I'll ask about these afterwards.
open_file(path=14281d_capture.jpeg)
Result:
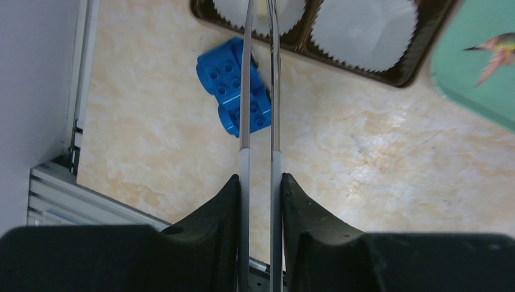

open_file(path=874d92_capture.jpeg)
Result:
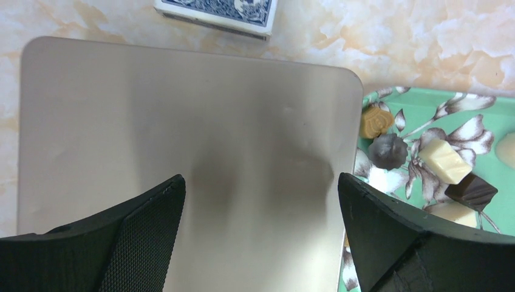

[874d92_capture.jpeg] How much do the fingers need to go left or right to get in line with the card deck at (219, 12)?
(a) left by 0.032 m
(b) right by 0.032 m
a
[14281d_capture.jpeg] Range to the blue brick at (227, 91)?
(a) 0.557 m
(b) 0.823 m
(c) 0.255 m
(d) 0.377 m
c
